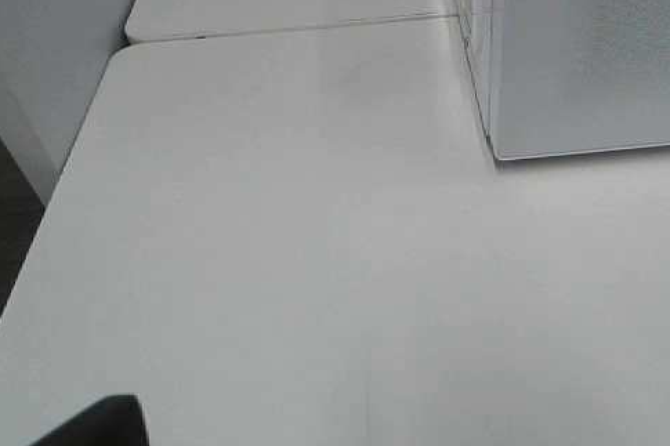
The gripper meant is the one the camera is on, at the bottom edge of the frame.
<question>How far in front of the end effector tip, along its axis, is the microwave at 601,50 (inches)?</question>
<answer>14.9in</answer>
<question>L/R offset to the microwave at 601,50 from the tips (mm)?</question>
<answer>right 133mm</answer>
